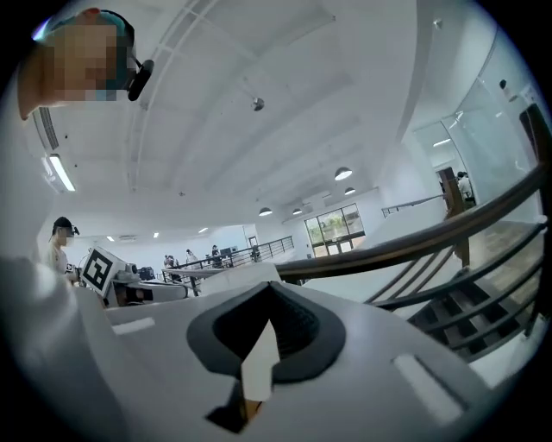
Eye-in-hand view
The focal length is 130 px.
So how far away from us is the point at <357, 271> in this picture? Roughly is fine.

40 cm

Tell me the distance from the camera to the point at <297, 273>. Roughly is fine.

53 cm

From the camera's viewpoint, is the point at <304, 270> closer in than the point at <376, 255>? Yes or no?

no

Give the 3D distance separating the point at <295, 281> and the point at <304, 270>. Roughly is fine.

8 cm

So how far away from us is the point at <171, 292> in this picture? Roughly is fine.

17 cm

